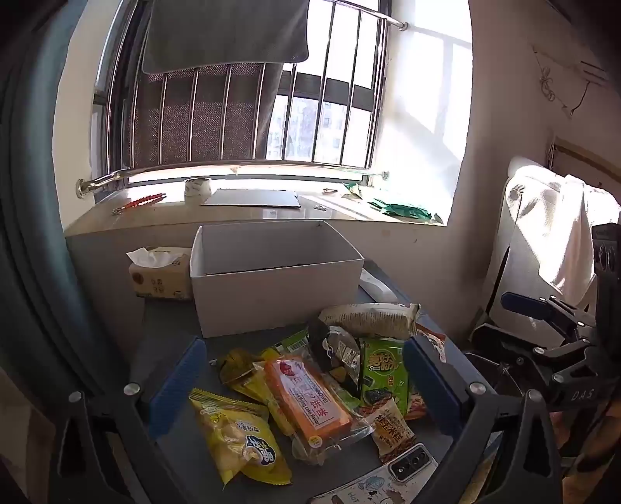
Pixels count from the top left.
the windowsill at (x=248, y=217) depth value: 54.3 centimetres
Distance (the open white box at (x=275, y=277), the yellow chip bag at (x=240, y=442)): 23.1 centimetres
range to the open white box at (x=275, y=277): 34.9 centimetres
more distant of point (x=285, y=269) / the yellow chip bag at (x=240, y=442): point (x=285, y=269)
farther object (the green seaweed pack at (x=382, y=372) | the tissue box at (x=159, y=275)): the tissue box
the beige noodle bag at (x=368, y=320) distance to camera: 34.5 centimetres
